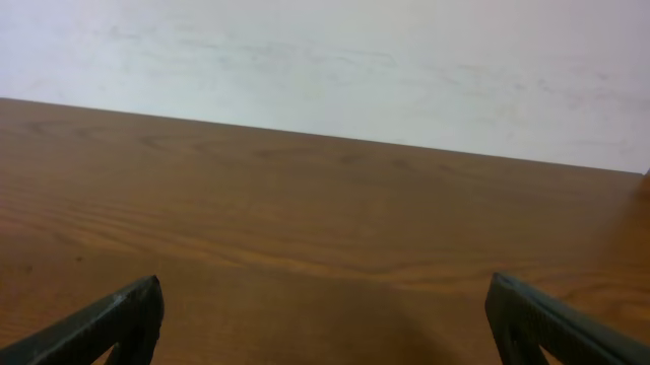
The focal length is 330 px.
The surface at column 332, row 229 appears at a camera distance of 15.2 inches.
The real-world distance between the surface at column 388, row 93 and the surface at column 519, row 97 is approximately 8.7 inches.
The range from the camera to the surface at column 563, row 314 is 2.7 inches.
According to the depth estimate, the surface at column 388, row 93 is 22.4 inches from the camera.
